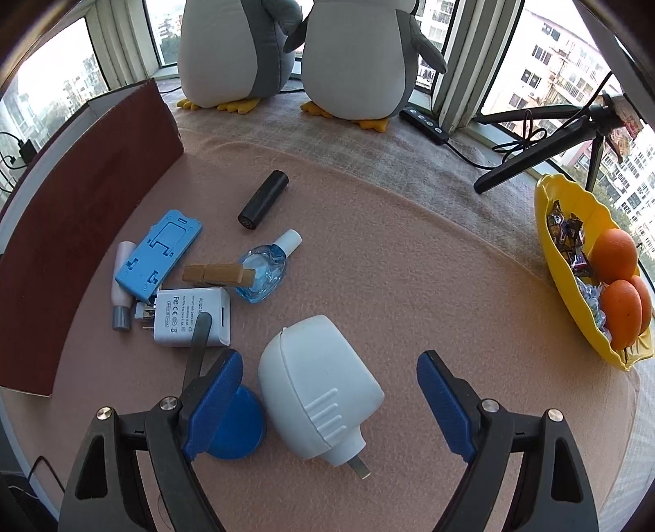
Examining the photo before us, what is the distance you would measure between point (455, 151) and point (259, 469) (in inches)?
13.63

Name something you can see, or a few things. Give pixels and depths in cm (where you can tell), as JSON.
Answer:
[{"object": "black tripod", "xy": [532, 158]}, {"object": "small tube", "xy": [121, 300], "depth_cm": 14.1}, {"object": "spoon", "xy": [197, 344], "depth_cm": 12.5}, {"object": "wooden clip", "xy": [219, 273], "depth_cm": 14.0}, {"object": "clear blue bottle", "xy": [267, 271]}, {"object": "blue round lid", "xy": [236, 424], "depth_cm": 11.9}]

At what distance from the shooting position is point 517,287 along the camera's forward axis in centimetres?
17.3

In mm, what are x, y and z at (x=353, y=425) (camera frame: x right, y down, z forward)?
(10, 59, 93)

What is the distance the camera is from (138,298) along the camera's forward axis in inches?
5.63

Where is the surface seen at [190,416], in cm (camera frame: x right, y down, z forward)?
(-4.4, 4.2, 6.4)

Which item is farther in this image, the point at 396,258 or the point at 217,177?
the point at 217,177

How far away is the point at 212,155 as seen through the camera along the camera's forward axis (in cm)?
21.7

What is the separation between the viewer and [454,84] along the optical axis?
194 millimetres

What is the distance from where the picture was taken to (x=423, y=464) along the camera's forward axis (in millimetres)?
123

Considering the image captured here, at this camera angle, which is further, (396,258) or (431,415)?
(396,258)

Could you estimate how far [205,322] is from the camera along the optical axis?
0.129 metres

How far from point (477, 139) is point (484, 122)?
0.092ft

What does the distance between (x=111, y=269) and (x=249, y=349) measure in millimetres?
156

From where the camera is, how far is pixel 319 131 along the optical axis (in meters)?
0.236

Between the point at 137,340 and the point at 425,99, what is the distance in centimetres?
41.5

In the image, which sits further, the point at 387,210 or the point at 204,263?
the point at 387,210

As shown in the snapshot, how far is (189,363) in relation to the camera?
0.123 m
